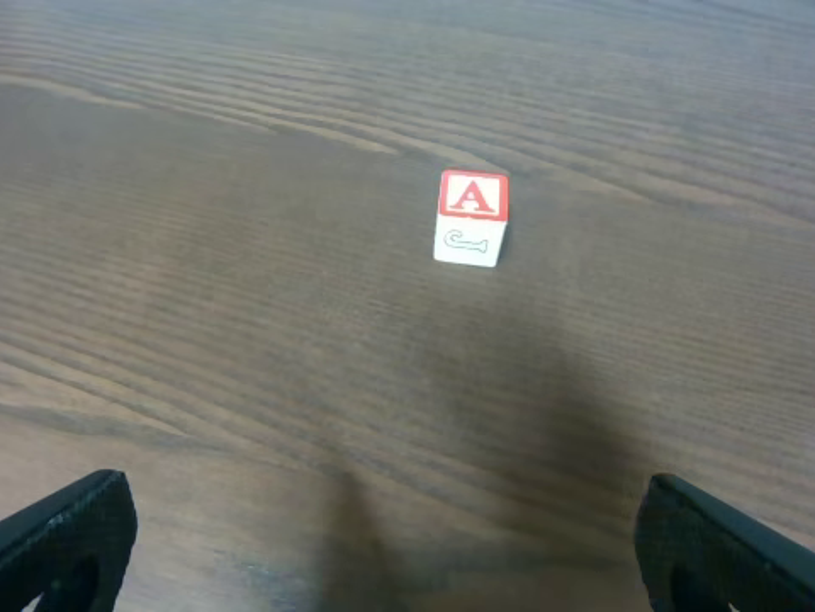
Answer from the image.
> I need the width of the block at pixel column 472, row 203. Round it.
3 cm.
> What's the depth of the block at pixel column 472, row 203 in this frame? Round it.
24 cm.
